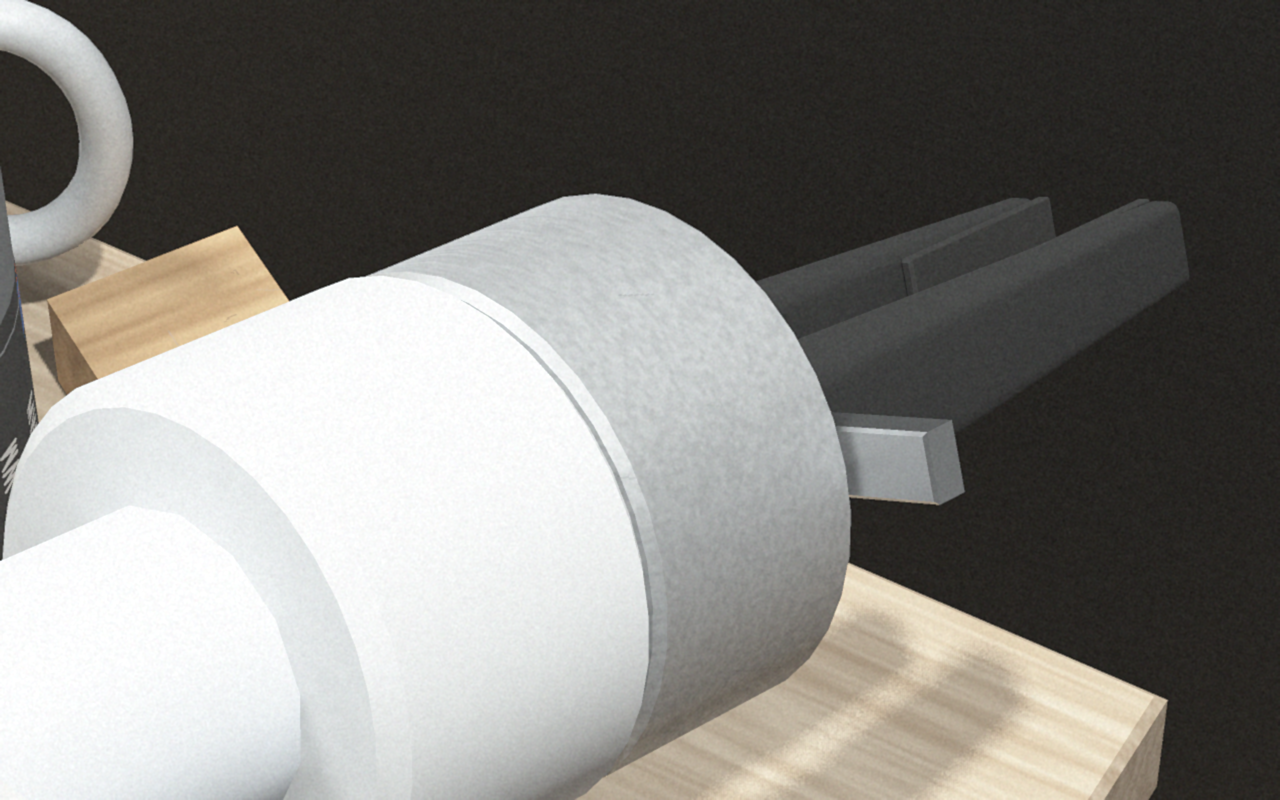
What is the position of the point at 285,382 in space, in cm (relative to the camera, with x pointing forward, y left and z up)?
(56.8, 4.3, 0.2)

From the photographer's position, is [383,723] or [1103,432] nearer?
[383,723]

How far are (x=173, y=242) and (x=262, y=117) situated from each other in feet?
0.288

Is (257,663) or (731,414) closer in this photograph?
(257,663)

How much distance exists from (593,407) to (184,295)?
32.4cm

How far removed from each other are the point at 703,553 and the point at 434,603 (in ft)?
0.152

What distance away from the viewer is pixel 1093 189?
1.304m

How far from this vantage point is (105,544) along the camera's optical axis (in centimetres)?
56.3

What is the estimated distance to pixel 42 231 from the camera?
901 mm

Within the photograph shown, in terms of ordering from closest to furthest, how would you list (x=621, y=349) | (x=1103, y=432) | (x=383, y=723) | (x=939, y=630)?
(x=383, y=723) < (x=621, y=349) < (x=939, y=630) < (x=1103, y=432)

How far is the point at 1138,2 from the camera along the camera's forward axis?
124.7 centimetres

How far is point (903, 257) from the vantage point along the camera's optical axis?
27.06 inches

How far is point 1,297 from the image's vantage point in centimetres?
76.5

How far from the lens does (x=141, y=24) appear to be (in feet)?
4.860

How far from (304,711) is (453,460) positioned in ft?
0.115

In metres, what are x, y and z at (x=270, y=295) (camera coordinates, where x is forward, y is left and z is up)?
(0.898, 0.071, 0.020)

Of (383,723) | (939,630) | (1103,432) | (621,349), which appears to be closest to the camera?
(383,723)

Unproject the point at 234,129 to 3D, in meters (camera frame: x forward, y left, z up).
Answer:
(1.493, 0.129, 0.086)

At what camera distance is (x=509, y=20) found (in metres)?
1.386

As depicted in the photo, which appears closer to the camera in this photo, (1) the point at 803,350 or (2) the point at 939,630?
(1) the point at 803,350

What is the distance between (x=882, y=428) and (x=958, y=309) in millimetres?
45

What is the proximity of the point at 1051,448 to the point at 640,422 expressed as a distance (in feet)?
2.657

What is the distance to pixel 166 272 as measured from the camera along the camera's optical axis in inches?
35.52
